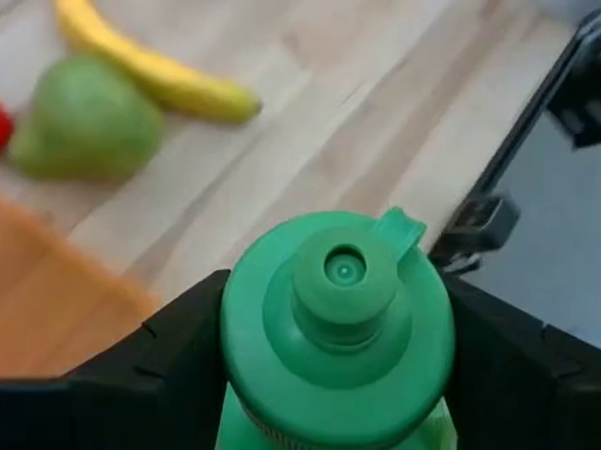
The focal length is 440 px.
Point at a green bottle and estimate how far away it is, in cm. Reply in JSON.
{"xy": [338, 332], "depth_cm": 7.2}
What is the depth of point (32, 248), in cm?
29.5
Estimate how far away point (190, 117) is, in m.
0.345
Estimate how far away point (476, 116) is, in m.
0.454
